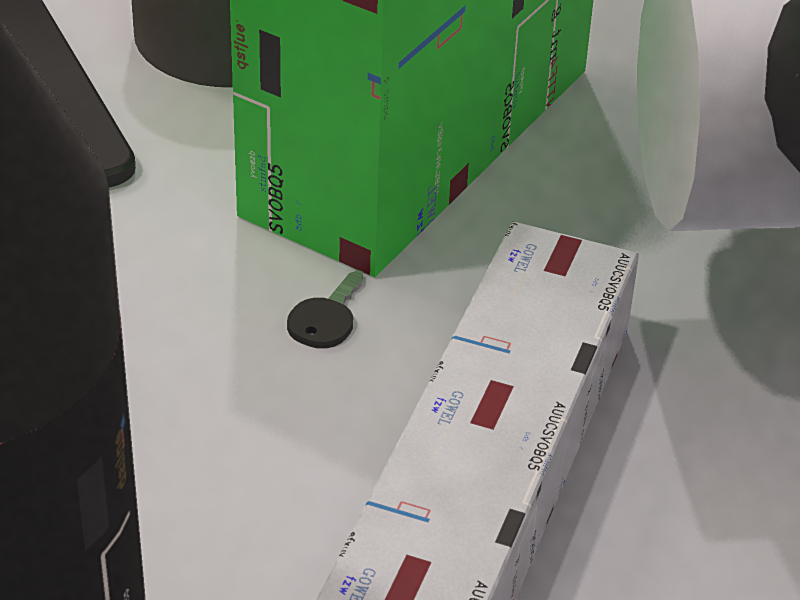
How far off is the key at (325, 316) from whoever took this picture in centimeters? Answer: 65.0 centimetres.
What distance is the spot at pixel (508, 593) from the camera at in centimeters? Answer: Depth: 54.6 centimetres.
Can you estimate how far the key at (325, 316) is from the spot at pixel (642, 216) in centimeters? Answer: They're about 13.1 centimetres apart.
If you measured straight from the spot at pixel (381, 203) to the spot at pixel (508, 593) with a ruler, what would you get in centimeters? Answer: Close to 16.1 centimetres.
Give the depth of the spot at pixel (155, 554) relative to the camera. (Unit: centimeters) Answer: Approximately 57.2 centimetres.
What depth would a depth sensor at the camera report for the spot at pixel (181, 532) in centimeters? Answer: The camera is 57.9 centimetres from the spot at pixel (181, 532).
